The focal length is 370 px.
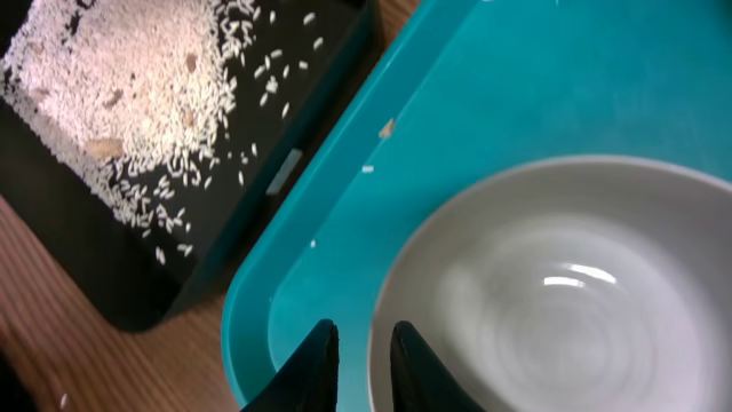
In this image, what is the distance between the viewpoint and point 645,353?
0.129 meters

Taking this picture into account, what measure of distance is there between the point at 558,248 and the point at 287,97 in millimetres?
140

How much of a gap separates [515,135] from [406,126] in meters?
0.046

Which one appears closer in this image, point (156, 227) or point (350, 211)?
point (350, 211)

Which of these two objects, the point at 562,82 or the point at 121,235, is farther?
the point at 121,235

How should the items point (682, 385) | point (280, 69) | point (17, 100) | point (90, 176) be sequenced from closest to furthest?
point (682, 385) → point (280, 69) → point (90, 176) → point (17, 100)

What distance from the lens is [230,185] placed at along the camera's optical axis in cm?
19.2

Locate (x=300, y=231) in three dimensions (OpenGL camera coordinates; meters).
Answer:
(-0.028, -0.012, -0.170)

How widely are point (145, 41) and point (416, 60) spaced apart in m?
0.165

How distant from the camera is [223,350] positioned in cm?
16.5

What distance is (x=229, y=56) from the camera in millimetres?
200

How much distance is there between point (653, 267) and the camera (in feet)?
0.429

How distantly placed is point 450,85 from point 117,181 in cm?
19.4

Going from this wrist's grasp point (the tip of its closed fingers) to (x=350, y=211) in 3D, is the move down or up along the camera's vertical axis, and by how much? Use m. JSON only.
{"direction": "up", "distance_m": 0.032}

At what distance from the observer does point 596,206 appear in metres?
0.138

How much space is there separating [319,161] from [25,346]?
233mm

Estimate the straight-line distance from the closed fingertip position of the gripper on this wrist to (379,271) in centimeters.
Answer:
6.9

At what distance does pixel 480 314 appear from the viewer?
0.144 metres

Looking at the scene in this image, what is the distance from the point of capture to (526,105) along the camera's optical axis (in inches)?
5.95

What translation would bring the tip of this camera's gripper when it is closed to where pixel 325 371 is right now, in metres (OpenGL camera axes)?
(-0.007, 0.001, 0.021)

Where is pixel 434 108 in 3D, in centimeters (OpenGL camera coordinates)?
(3.1, 4.2, -16.3)

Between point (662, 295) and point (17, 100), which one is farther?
point (17, 100)

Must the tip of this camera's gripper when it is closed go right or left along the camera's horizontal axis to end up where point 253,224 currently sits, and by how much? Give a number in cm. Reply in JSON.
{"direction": "left", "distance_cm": 4.9}

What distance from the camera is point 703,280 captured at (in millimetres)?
124

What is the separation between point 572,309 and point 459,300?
4.1 cm

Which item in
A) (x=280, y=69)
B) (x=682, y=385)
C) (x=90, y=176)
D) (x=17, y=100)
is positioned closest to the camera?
(x=682, y=385)

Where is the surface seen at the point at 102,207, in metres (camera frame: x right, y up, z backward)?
(-0.153, -0.002, -0.217)
